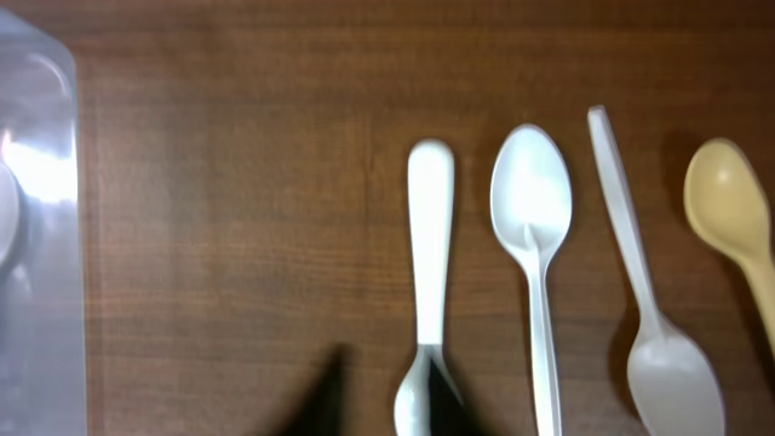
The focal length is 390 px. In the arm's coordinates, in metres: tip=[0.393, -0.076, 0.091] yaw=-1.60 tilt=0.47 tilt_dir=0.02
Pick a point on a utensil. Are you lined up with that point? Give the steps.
Utensil: pixel (673, 385)
Spot straight below the gripper: (389, 294)
Offset right in the image ≈ 0.128 m
Offset up in the image ≈ -0.038 m
Image right, in the arm's axes = (cos(yaw), sin(yaw)) = (cos(-1.60), sin(-1.60)) = (-0.029, -1.000)
Image up, in the arm's axes = (-sin(yaw), cos(yaw)) = (1.000, -0.029)
Move = offset right * image right + offset up * image up = 0.128 * (-0.029, -1.000) + (-0.038) * (1.000, -0.029) = (-0.042, -0.127) m
New position = tip + move = (0.393, -0.076) + (-0.042, -0.127) = (0.351, -0.203) m
Distance to move = sqrt((-0.042)^2 + (-0.127)^2) = 0.134 m
Lined up (within 0.02 m)? 0.134 >= 0.02, so no
